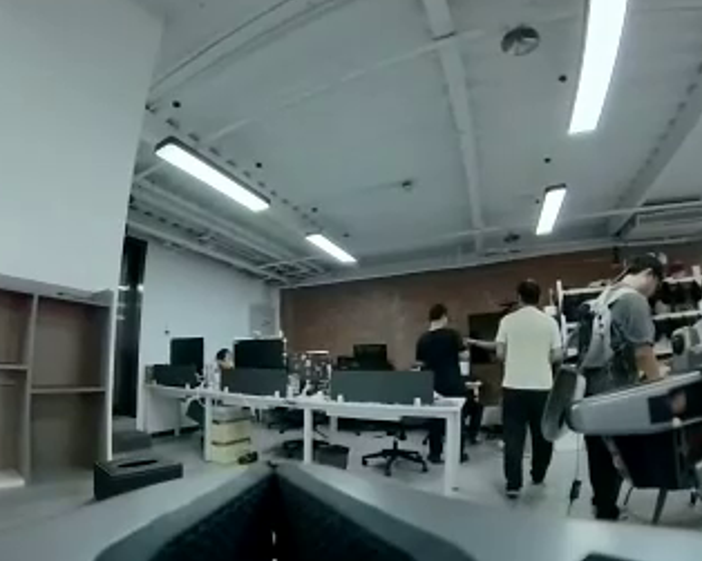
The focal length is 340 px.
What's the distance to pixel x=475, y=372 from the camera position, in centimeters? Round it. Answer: 498 centimeters or so.
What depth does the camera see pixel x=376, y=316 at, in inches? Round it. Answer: That's 229 inches.
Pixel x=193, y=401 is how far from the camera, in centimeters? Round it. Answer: Roughly 389 centimeters.
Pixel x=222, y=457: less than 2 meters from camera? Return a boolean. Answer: false
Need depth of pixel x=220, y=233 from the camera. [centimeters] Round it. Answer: Roughly 457 centimeters from the viewpoint.
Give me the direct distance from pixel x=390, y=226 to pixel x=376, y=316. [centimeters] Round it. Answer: The distance is about 166 centimeters.
